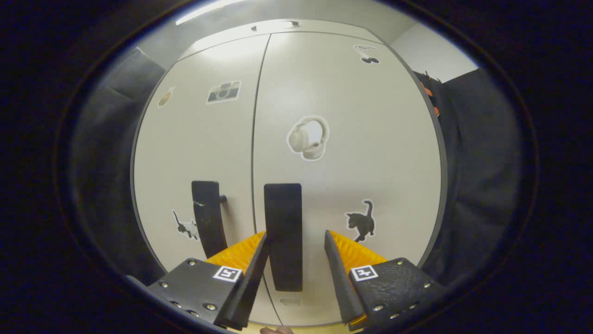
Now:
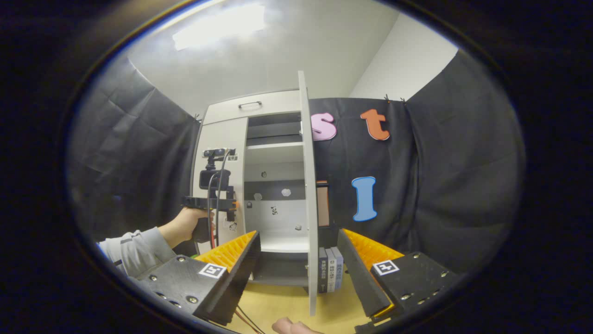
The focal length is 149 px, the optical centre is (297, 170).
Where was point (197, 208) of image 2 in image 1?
moved
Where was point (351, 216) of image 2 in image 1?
hidden
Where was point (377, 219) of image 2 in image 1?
hidden
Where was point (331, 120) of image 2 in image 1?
hidden
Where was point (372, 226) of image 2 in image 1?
hidden
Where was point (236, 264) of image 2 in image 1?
on the gripper
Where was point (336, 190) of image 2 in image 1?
hidden
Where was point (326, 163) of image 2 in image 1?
hidden
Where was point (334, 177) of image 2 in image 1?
hidden
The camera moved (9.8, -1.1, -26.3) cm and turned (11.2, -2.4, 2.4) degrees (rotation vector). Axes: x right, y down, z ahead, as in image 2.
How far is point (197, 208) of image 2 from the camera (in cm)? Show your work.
In image 1: it moved, so can't triangulate
Depth ~ 26.5 cm
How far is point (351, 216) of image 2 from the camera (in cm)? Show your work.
In image 1: hidden, so can't triangulate
Depth ~ 73.2 cm
